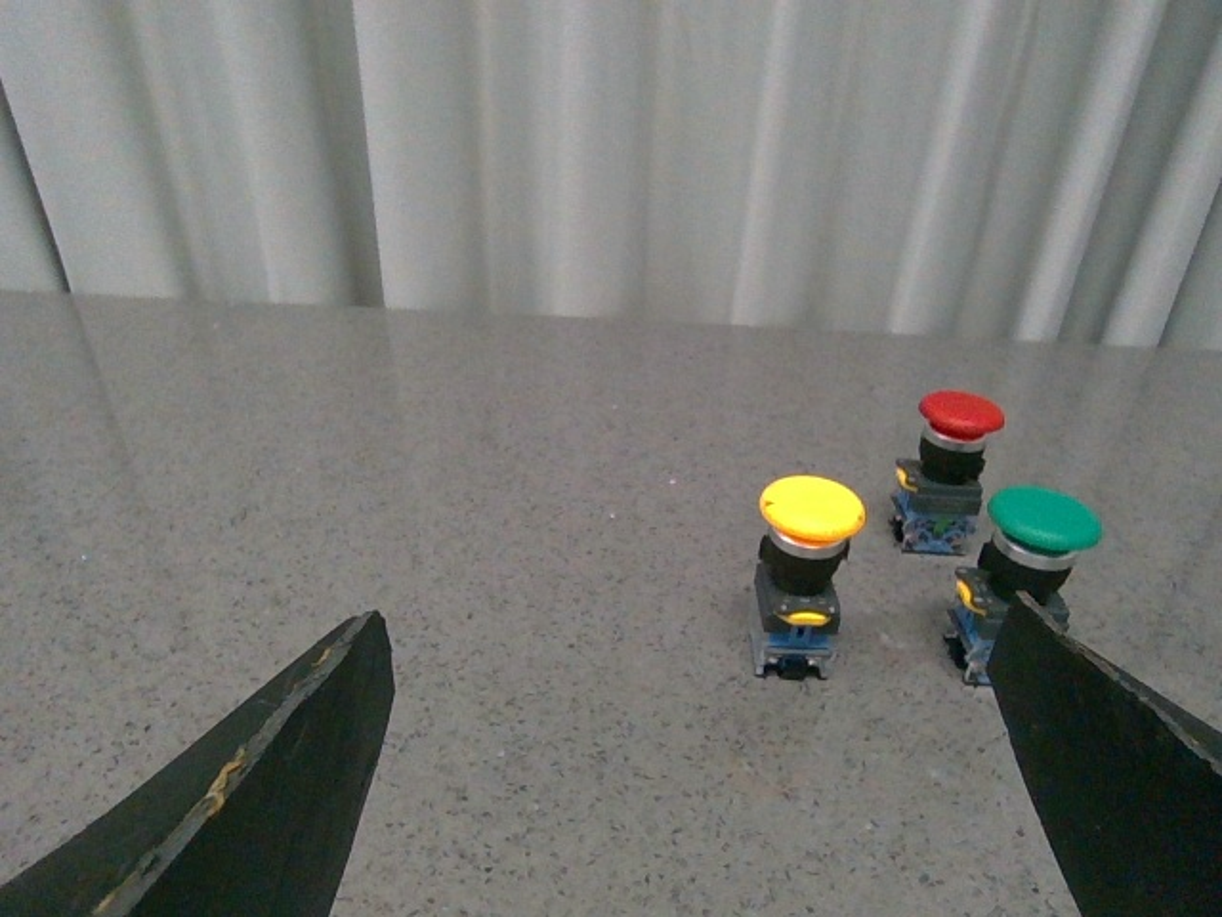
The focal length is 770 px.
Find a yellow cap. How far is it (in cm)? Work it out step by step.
Position in the image: (812, 511)
Edges: (760, 510), (863, 510)
Apparent size = 863 - 760 = 103 px
Physical size ≈ 3.8 cm
Depth = focal length * physical size / apparent size = 770 * 3.8 / 103 = 28.4 cm
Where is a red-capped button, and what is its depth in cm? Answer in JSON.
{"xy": [961, 415], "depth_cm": 35.1}
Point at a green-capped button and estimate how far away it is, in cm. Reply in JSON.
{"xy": [1045, 520], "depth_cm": 27.6}
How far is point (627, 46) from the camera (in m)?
0.595
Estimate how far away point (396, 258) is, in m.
0.675
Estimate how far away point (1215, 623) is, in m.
0.343
